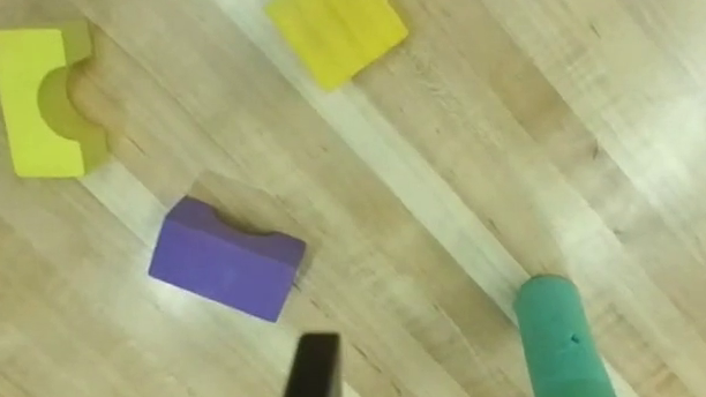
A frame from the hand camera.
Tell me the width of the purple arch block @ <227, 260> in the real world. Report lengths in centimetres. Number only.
4.5
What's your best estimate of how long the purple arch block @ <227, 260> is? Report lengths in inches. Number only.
3.0
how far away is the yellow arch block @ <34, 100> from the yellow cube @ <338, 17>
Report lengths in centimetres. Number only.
16.5
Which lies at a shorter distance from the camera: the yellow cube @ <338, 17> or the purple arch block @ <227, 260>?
yellow cube
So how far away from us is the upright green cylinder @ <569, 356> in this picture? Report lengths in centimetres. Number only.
40.9
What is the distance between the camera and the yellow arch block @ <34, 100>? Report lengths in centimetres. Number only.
43.0
